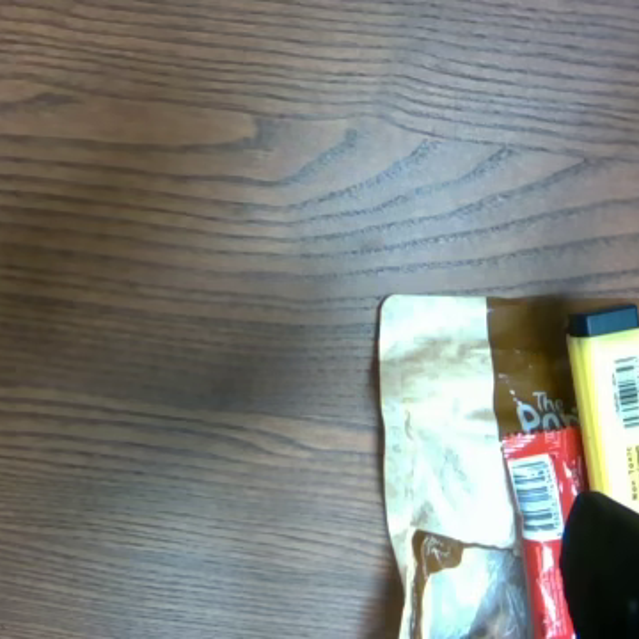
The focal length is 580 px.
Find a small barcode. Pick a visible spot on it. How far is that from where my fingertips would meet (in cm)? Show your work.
Where the fingertips would meet: pixel (237, 524), depth ≈ 9.5 cm
Small barcode: pixel (627, 366), depth ≈ 20.2 cm
Forward = object depth - fingertip depth = 20.2 - 9.5 = 10.7 cm
Right of the fingertips ≈ 13.7 cm
Down from the fingertips ≈ -1.8 cm
Total distance = √(forward² + right² + down²) = √(10.7² + 13.7² + (-1.8)²) = 17.5 cm
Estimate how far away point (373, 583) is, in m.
0.265
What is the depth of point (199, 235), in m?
0.237
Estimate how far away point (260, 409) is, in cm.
25.0
